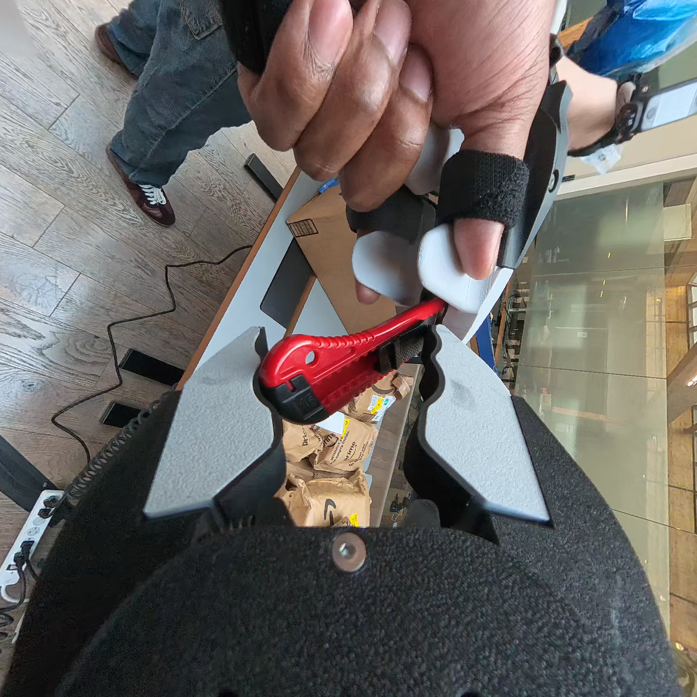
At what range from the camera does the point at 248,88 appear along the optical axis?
100 mm

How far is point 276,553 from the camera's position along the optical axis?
0.049 metres

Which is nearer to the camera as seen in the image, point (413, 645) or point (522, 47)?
point (413, 645)

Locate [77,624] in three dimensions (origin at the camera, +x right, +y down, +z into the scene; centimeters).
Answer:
(-4.1, 4.2, 4.4)

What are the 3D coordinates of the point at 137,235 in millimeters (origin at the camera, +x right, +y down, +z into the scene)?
(-763, -410, 1059)

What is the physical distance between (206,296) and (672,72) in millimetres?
4932

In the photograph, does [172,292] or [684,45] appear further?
[172,292]

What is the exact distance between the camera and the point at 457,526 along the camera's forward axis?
0.218ft

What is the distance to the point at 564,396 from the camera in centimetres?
237.5

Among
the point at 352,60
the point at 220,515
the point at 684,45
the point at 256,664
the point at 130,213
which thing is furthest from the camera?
the point at 130,213

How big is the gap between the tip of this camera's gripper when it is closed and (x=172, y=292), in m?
1.257

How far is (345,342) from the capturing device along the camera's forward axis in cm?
10.8

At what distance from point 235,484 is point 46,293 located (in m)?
1.231

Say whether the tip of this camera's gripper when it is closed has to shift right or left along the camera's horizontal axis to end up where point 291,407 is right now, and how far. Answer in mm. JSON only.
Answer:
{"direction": "left", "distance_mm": 19}

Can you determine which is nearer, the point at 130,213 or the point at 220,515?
the point at 220,515

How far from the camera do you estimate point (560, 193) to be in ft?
10.006

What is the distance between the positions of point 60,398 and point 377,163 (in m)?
1.257

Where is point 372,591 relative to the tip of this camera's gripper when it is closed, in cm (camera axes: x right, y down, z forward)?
(0.4, 4.7, -9.9)

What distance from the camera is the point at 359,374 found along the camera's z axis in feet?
0.393

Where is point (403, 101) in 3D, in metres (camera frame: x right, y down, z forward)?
(0.019, -0.083, 0.098)

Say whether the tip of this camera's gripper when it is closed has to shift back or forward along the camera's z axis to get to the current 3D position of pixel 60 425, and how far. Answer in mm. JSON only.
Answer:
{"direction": "forward", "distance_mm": 789}

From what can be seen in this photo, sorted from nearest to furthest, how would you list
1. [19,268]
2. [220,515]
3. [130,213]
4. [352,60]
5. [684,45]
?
[220,515] → [352,60] → [684,45] → [19,268] → [130,213]

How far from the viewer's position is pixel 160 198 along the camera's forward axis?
1.049 m

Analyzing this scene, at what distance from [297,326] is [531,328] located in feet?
9.060

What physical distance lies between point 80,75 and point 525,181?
1.444 metres

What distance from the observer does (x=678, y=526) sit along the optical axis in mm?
1784

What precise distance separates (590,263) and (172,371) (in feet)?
11.387
